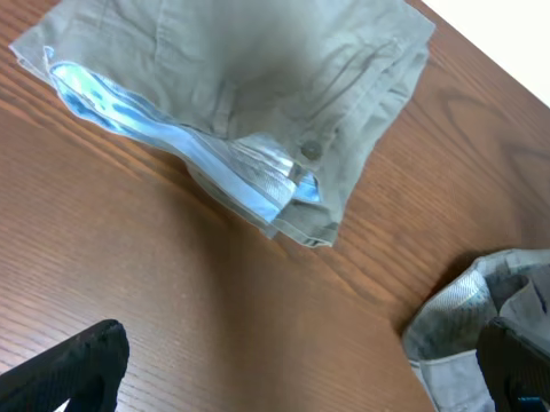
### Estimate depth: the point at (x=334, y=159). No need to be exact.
32 cm

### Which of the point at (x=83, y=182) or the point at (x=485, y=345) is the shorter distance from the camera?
the point at (x=485, y=345)

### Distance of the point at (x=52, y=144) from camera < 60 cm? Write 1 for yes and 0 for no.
1

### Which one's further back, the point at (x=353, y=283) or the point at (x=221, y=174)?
the point at (x=353, y=283)

